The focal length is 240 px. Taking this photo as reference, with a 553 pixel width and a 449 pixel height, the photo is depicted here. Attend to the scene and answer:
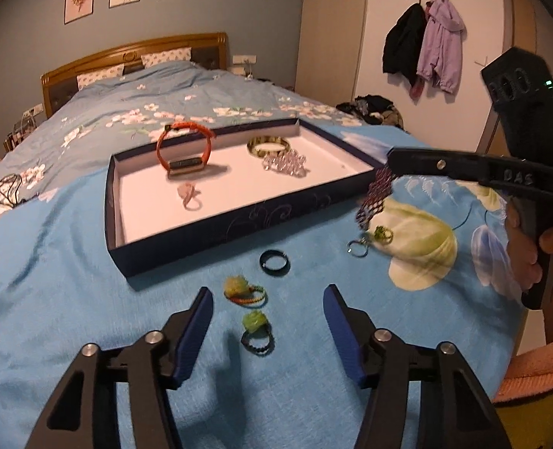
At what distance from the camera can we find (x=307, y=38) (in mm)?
1932

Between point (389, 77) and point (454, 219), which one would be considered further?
point (389, 77)

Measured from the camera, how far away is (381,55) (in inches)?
54.08

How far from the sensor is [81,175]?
1.159 feet

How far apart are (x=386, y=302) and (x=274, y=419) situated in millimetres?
114

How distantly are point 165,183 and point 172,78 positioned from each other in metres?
1.621

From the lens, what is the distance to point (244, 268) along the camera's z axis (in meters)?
0.171

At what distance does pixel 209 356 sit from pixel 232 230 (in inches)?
3.85

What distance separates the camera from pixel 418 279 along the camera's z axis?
17.4 centimetres

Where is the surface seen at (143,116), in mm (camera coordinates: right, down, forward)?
(-437, -362, 629)

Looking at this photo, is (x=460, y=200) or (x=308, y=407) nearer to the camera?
(x=308, y=407)

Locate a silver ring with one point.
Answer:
(357,247)

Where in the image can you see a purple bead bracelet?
(374, 197)

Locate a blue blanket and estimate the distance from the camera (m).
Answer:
(74,259), 0.151 m

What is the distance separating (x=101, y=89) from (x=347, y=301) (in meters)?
1.991

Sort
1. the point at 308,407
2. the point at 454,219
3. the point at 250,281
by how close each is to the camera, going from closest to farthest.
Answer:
the point at 308,407 → the point at 250,281 → the point at 454,219

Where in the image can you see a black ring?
(274, 263)

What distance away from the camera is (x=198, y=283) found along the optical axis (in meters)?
0.157

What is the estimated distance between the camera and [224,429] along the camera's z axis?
0.282 feet

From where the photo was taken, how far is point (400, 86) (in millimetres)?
1372

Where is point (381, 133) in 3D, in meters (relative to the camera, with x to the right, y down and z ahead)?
(0.239, -0.205, 0.467)

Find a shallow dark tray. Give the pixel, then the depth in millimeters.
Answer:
(227, 228), 179 millimeters
